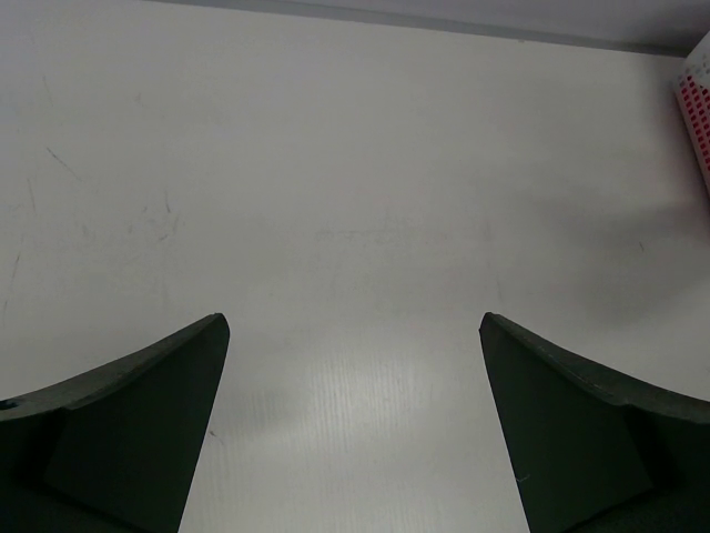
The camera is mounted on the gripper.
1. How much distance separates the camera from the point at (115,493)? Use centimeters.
8 cm
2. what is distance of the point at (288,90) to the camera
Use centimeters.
46 cm
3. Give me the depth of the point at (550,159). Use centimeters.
53 cm
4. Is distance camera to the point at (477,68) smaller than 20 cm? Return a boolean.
False
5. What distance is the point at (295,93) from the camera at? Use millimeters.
457 mm
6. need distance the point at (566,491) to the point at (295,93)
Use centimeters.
45 cm
